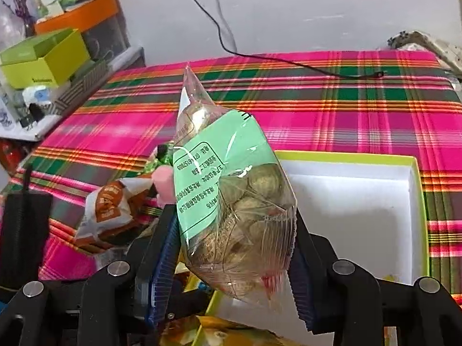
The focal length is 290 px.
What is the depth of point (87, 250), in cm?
29.4
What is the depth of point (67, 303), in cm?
6.6
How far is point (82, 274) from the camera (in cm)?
26.8
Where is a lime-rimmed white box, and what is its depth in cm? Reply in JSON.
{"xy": [363, 201], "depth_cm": 25.8}
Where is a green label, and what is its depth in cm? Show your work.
Pixel: (233, 145)
Opposite edges: (176, 198), (262, 131)
Size in pixels = √((262 - 176)² + (198 - 131)²) = 109 px
Real size ≈ 4.6 cm
Depth = focal length · real size / size in pixels = 290 · 4.6 / 109 = 12.2 cm
